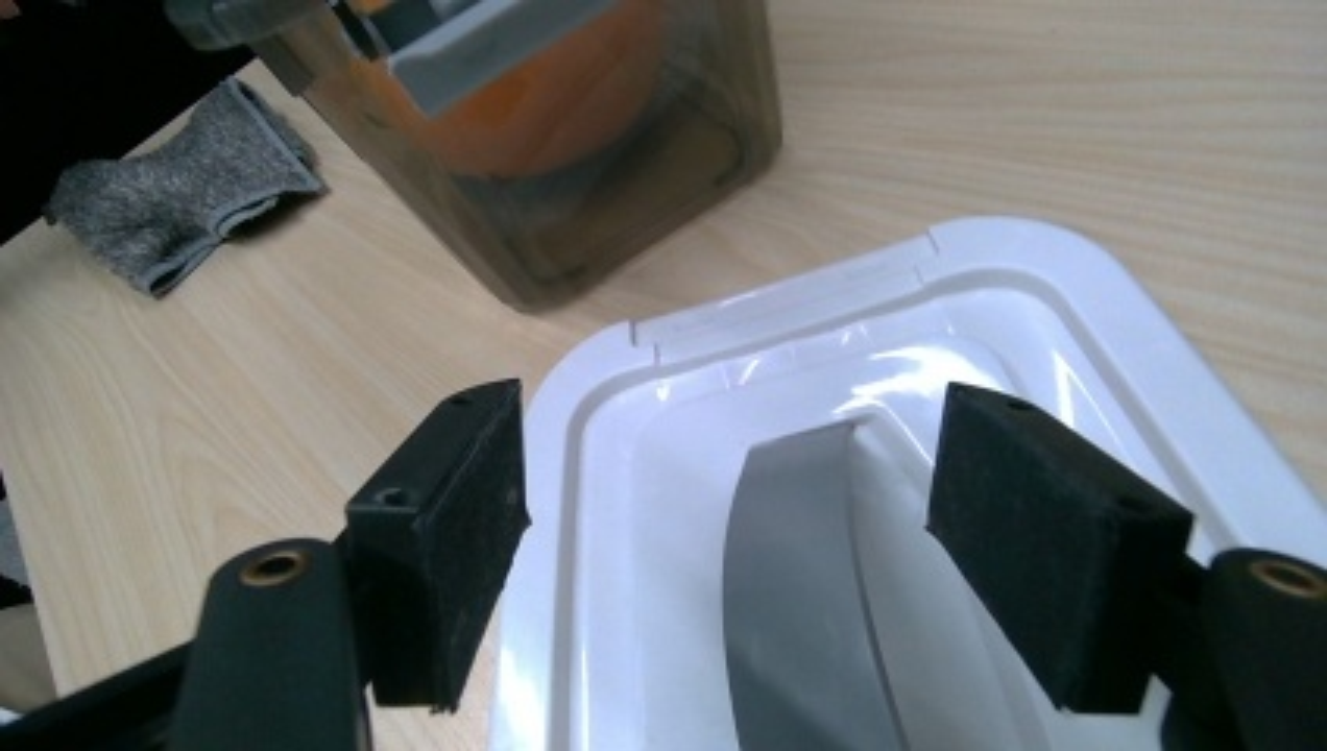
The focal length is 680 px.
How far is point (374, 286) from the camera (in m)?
0.300
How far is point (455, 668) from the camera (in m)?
0.073
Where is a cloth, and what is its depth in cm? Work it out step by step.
Position in the image: (154, 208)
Edges: (88, 249), (282, 123)
Span in the image = sqrt((282 - 88)^2 + (249 - 123)^2) = 231 px
Physical span: about 12.5 cm
Distance = focal length * physical span / span in the image = 680 * 12.5 / 231 = 36.8 cm
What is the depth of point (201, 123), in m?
0.420
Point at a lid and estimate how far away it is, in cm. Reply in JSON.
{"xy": [996, 305], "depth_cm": 18.6}
